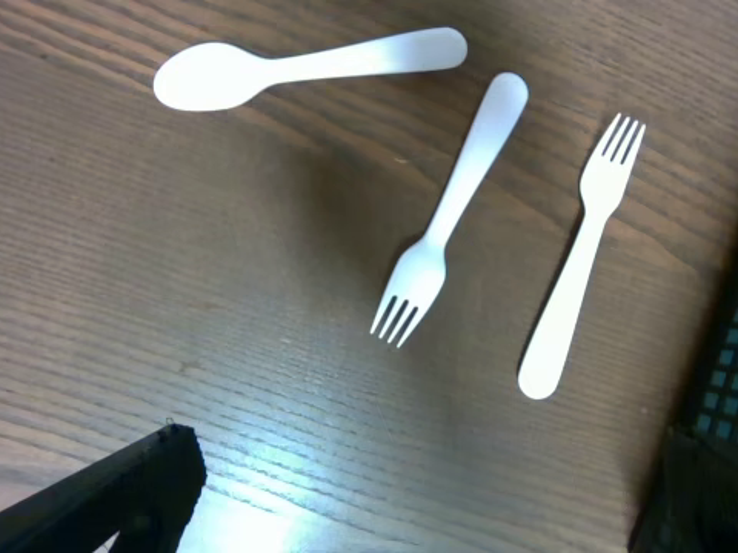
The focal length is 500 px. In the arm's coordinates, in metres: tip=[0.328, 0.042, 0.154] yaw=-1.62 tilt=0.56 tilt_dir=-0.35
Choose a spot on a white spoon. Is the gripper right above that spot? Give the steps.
White spoon: pixel (214, 76)
Where the gripper would land: (367, 365)
Error right in the picture: about -0.079 m
Error up in the picture: about 0.144 m
Picture right, in the arm's axes = (cos(yaw), sin(yaw)) = (cos(-1.62), sin(-1.62)) = (-0.049, -0.999)
Picture up, in the arm's axes = (-sin(yaw), cos(yaw)) = (0.999, -0.049)
Move = error right * picture right + error up * picture up = -0.079 * (-0.049, -0.999) + 0.144 * (0.999, -0.049) = (0.148, 0.072) m
New position = tip + move = (0.328, 0.042) + (0.148, 0.072) = (0.476, 0.114) m
Length of the move = sqrt(0.148^2 + 0.072^2) = 0.165 m
Lined up (within 0.02 m)? 0.165 >= 0.02, so no
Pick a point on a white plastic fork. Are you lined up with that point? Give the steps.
White plastic fork: pixel (614, 155)
Where the gripper would land: (367, 365)
Error right in the picture: about 0.137 m
Error up in the picture: about 0.117 m
Picture right, in the arm's axes = (cos(yaw), sin(yaw)) = (cos(-1.62), sin(-1.62)) = (-0.049, -0.999)
Picture up, in the arm's axes = (-sin(yaw), cos(yaw)) = (0.999, -0.049)
Move = error right * picture right + error up * picture up = 0.137 * (-0.049, -0.999) + 0.117 * (0.999, -0.049) = (0.110, -0.143) m
New position = tip + move = (0.328, 0.042) + (0.110, -0.143) = (0.438, -0.101) m
Length of the move = sqrt(0.110^2 + (-0.143)^2) = 0.180 m
Lined up (within 0.02 m)? 0.180 >= 0.02, so no
